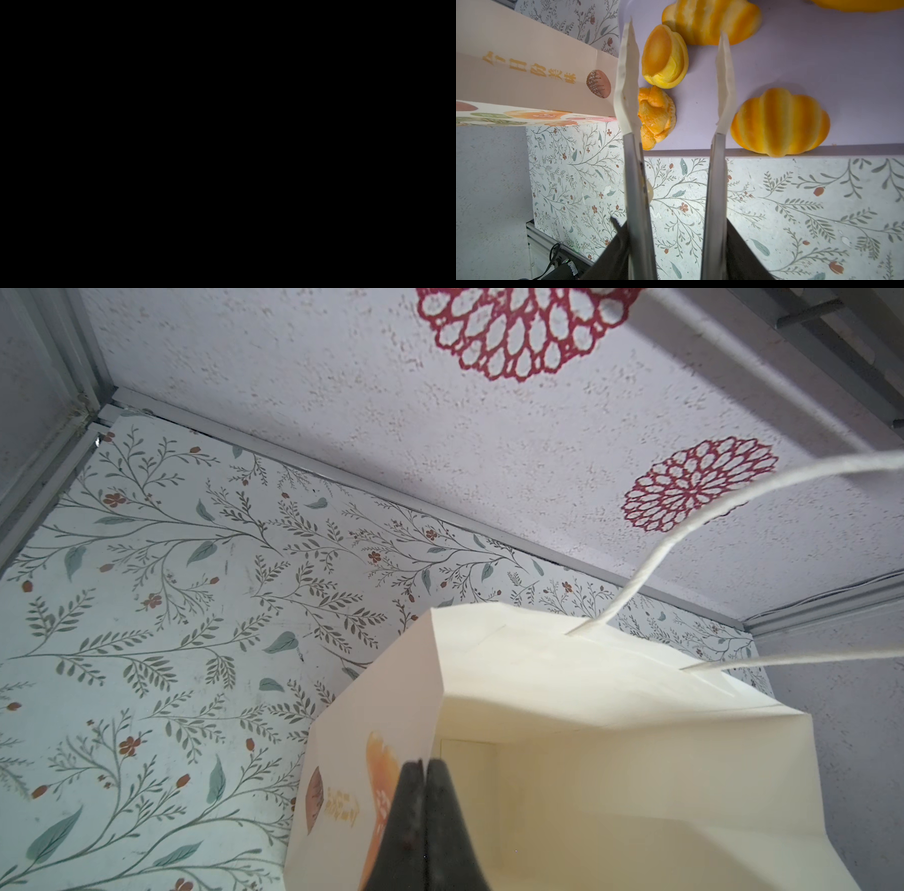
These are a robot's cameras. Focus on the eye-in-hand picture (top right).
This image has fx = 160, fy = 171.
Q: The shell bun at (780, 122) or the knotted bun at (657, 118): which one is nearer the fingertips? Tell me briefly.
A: The shell bun, it's closer.
